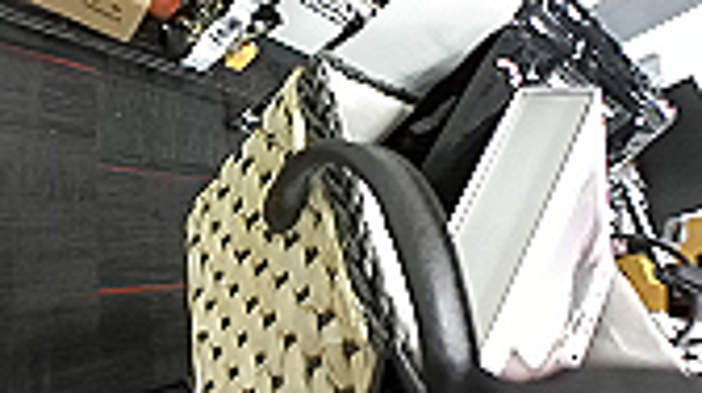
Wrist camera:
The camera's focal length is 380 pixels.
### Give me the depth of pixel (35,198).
~1.074 m

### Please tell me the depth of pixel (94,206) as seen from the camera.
~1.176 m

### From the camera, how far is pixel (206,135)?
~1.536 m

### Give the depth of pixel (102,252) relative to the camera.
~1.154 m

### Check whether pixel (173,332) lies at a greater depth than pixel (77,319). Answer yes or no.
yes

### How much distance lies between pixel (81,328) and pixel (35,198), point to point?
~0.399 m

